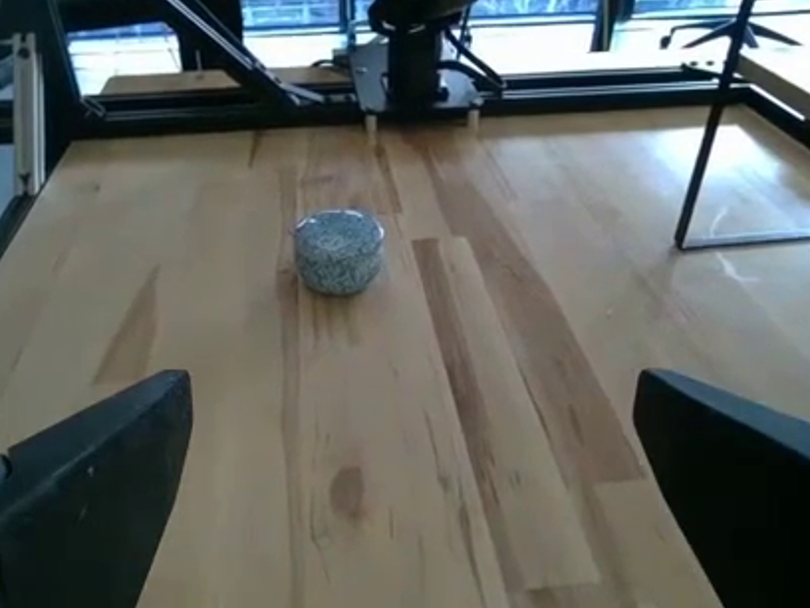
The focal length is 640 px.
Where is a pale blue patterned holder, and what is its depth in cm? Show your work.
Position in the image: (338, 233)
Edges: (296, 252), (382, 252)
Size in the image = 382 - 296 = 86 px
Physical size ≈ 5.8 cm
Depth = focal length * physical size / size in the image = 640 * 5.8 / 86 = 43.2 cm
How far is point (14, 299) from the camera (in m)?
0.451
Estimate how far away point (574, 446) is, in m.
0.341
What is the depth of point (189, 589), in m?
0.280
